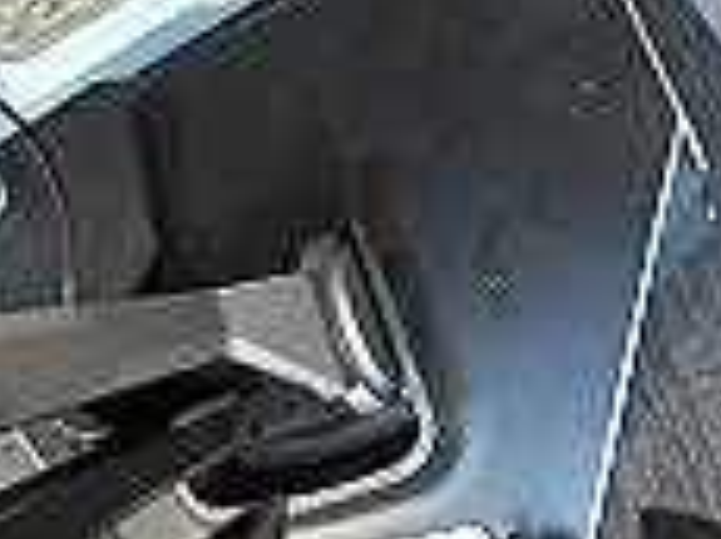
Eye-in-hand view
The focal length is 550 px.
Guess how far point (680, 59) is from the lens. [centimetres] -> 58.0 centimetres.
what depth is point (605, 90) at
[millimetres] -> 369 millimetres.
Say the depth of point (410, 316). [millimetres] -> 402 millimetres.
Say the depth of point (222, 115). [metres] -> 0.502 metres.
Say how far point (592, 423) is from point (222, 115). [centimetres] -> 39.6 centimetres.
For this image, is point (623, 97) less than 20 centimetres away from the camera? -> Nope.
